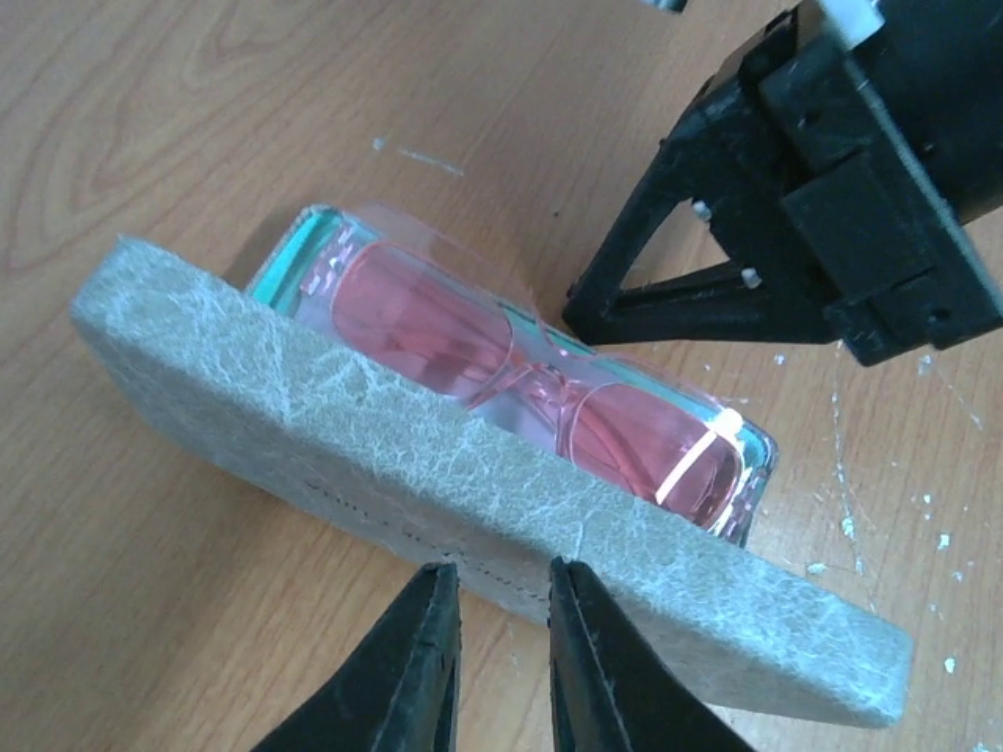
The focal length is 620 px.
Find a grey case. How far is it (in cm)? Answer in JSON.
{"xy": [270, 400], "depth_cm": 9.5}
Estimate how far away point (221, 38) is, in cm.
21.2
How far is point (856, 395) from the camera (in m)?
0.23
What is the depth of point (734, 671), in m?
0.11
